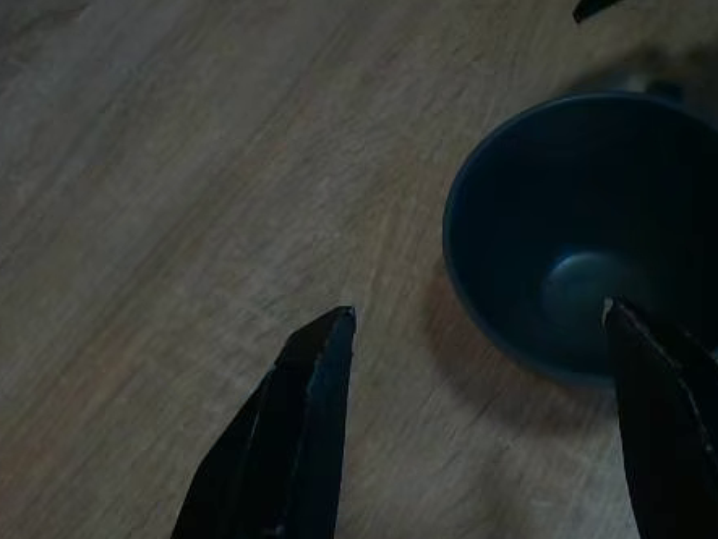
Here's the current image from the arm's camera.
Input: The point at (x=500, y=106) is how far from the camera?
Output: 0.291 meters.
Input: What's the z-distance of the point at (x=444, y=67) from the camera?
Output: 0.310 meters.
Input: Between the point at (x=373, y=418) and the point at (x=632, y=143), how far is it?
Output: 0.131 meters.
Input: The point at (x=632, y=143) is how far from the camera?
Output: 0.210 meters.
